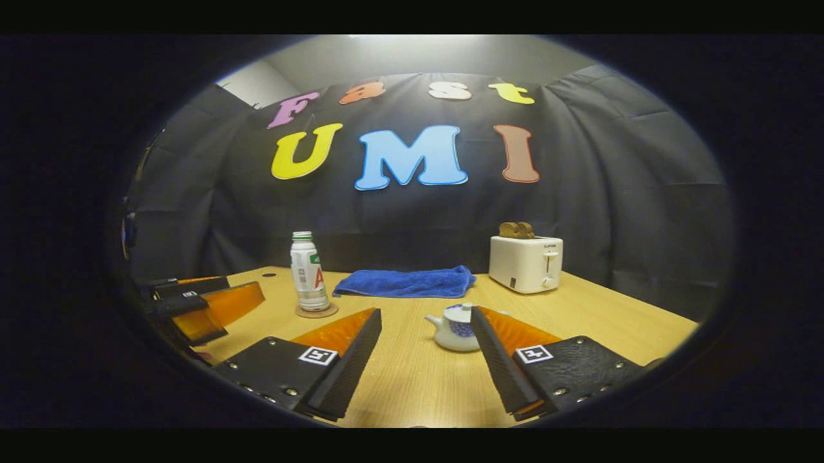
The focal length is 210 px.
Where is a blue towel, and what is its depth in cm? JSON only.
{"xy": [384, 283], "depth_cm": 49.3}
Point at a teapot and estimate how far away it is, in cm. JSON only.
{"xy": [456, 338], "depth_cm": 23.2}
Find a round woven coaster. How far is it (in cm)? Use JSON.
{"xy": [330, 310], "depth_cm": 37.0}
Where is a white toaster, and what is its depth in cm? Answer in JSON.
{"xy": [524, 259], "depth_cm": 40.4}
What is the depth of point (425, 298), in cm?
44.8
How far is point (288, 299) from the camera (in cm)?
42.6
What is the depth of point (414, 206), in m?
0.642
